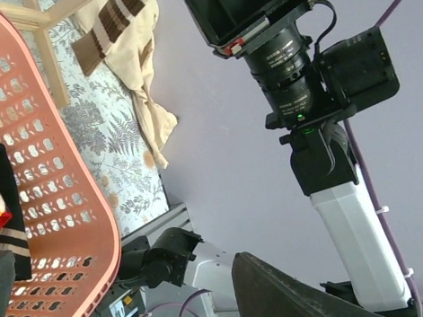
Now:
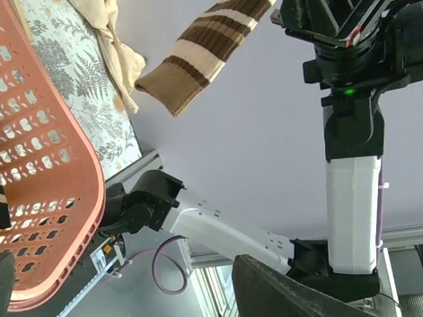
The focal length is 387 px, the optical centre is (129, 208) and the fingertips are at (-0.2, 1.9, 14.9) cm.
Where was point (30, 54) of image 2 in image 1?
[59, 126]
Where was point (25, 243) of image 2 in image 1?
[42, 297]
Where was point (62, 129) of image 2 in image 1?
[84, 192]
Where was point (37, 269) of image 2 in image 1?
out of view
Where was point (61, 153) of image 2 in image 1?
[82, 213]
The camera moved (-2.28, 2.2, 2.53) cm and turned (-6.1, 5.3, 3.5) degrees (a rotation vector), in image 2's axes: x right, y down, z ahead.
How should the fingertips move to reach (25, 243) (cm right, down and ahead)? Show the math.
Same point in image 1: (42, 297)
Lens distortion: small
Without the rotation = (42, 297) rotated by (6.1, -5.3, -3.5) degrees = (10, 262)
Disparity in y = 262 - 243 = 19 px
Pixels from centre = 262 - 208 = 54 px
Depth = (focal length * move down - pixels from centre * move ahead) / disparity = (387 * 2.2 - 54 * 2.53) / 19 = (851.4 - 136.62) / 19 = 714.78 / 19 = 37.6 cm
Right of the camera = (x - centre x) * depth / focal length = (25 - 129) * 37.6 / 387 = -10.1 cm
Down from the camera = (y - centre y) * depth / focal length = (243 - 208) * 37.6 / 387 = 3.4 cm
From the fingertips = (right, down, depth) - fingertips = (-10.1, 3.4, 37.6) - (-0.2, 1.9, 14.9) = (-9.9, 1.5, 22.7) cm
Between the fingers? no
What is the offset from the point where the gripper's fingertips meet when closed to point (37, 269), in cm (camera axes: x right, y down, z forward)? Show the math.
Same point in image 1: out of view, so can't triangulate
Depth ≈ 31.8 cm
Right of the camera = (x - centre x) * depth / focal length = (37 - 129) * 31.8 / 387 = -7.6 cm
Down from the camera = (y - centre y) * depth / focal length = (269 - 208) * 31.8 / 387 = 5.0 cm
From the fingertips = (right, down, depth) - fingertips = (-7.6, 5.0, 31.8) - (-0.2, 1.9, 14.9) = (-7.4, 3.1, 16.9) cm
Between the fingers? no
